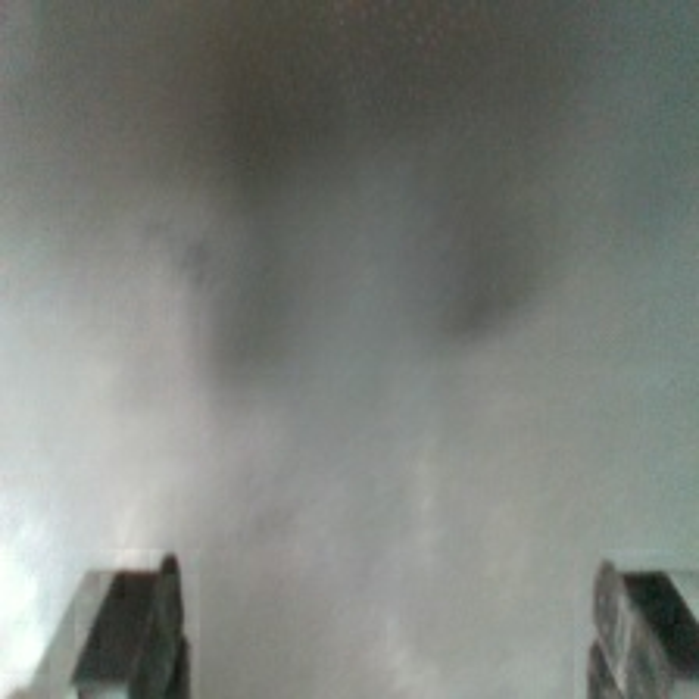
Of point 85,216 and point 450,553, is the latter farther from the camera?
Yes
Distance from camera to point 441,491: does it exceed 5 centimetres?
Yes
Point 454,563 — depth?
Roughly 12.0 centimetres from the viewpoint.
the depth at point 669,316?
11.6 centimetres.
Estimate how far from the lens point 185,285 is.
Roughly 9.9 centimetres.
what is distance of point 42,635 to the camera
About 10.9 centimetres from the camera.
